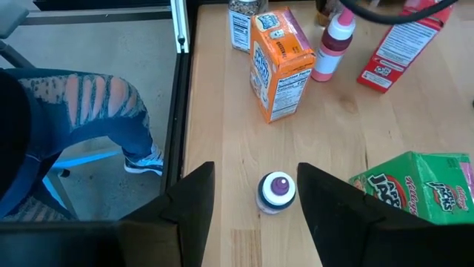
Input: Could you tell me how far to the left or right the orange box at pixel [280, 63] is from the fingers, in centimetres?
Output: right: 2.9 centimetres
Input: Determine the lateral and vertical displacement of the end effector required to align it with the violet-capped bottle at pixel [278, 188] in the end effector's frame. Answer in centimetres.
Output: right: 2.4 centimetres, then down: 5.8 centimetres
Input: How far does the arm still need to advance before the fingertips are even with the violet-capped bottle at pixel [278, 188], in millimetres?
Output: around 74 millimetres
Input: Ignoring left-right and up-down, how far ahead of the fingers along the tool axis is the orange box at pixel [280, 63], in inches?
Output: around 5.2 inches
